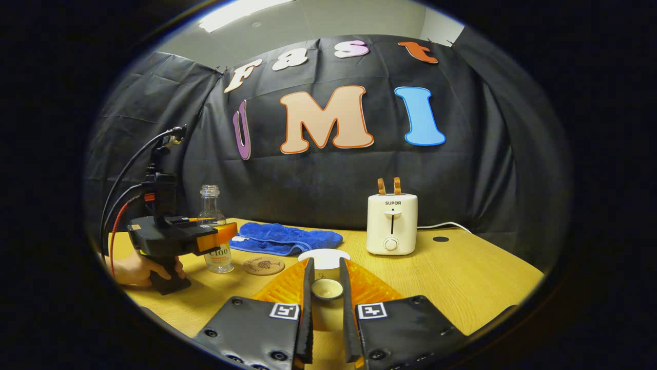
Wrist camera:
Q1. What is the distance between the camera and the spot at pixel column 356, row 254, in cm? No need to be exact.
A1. 40 centimetres

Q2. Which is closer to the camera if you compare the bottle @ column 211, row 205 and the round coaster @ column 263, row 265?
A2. the bottle

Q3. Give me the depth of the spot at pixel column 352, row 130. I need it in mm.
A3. 582 millimetres

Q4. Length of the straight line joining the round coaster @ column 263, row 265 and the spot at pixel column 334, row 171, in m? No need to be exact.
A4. 0.45 metres

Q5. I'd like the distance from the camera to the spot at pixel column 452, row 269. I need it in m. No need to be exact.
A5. 0.23 metres

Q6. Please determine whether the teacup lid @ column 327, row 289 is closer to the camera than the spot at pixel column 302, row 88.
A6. yes

